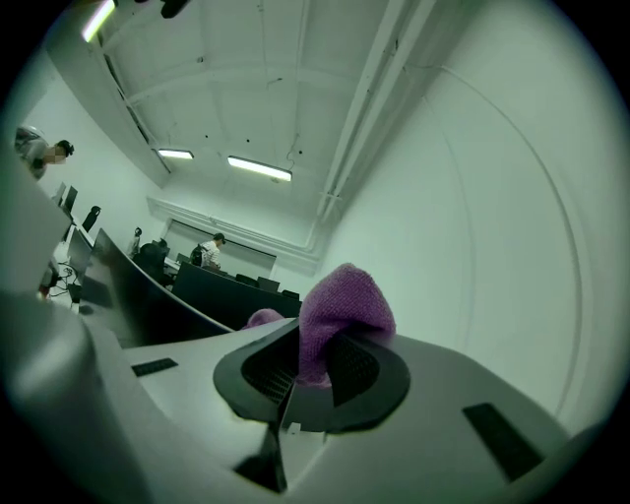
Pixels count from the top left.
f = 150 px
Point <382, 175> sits 140.8 cm from the camera.
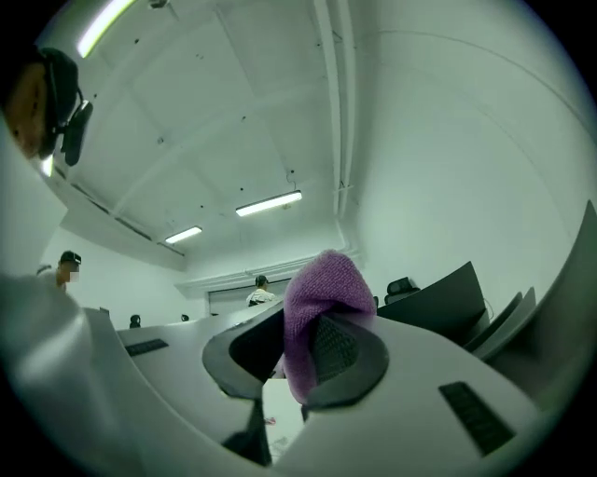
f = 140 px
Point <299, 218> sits 393.0 cm from the camera.
